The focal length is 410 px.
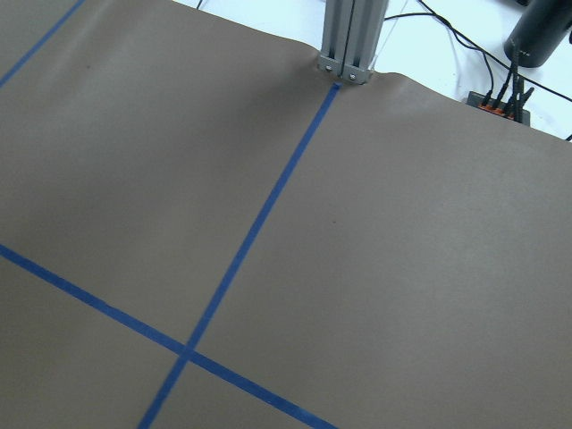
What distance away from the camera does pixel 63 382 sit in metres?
0.386

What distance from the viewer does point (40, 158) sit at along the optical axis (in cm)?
48.5

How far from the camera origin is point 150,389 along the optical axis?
1.254ft

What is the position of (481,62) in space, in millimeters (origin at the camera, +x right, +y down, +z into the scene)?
(317, -246, 670)

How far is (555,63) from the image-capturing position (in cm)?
66.3

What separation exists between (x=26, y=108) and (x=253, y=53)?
29.5cm

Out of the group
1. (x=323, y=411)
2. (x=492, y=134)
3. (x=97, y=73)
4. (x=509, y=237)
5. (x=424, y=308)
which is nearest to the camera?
(x=323, y=411)

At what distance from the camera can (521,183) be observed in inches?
18.19

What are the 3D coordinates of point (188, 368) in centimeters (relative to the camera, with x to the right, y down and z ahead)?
(-9.3, 14.7, 39.0)

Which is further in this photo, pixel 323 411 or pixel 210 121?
pixel 210 121

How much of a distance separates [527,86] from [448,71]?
123mm

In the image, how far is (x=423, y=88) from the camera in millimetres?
516

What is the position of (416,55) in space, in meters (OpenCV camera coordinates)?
(0.215, -0.259, 0.678)

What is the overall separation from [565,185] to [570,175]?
0.60 inches

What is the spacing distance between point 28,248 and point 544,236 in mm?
551

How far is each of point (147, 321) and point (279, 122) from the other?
26.8 cm

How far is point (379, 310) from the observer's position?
1.340 ft

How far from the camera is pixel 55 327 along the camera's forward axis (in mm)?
406

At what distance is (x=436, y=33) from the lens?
2.289ft

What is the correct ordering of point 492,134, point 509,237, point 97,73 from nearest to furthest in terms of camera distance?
point 509,237 < point 492,134 < point 97,73

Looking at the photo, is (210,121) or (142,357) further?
(210,121)

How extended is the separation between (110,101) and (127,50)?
8.5 cm
